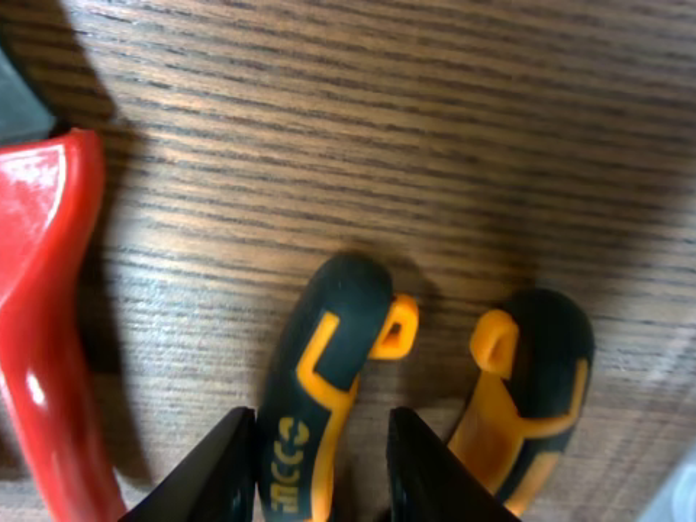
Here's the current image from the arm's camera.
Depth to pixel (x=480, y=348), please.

3.1 inches

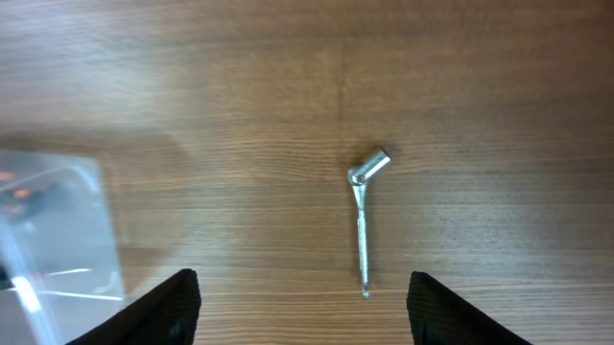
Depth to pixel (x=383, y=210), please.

10.3 inches

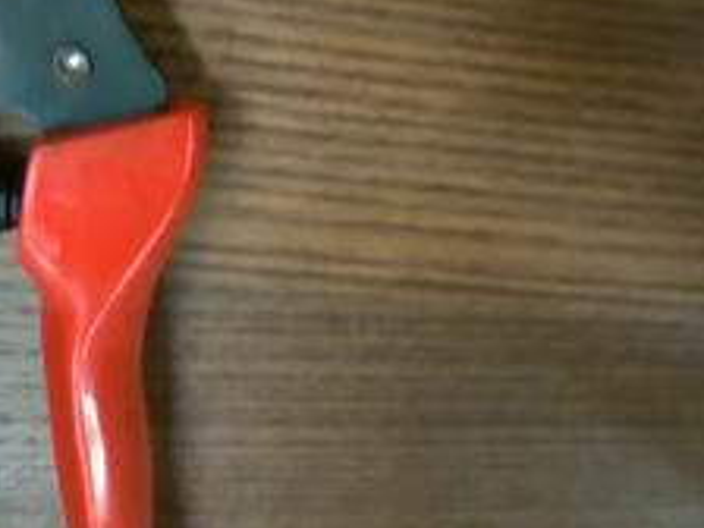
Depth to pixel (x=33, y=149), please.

5.1 inches

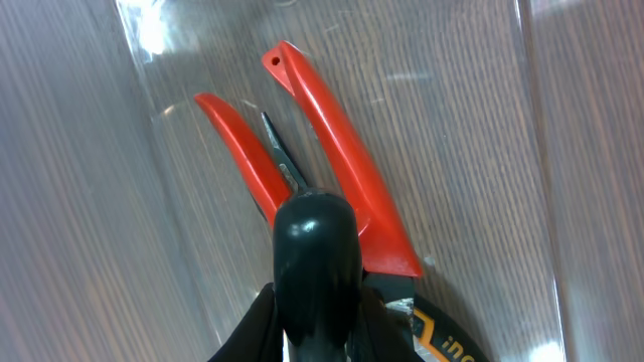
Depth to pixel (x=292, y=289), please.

2.9 inches

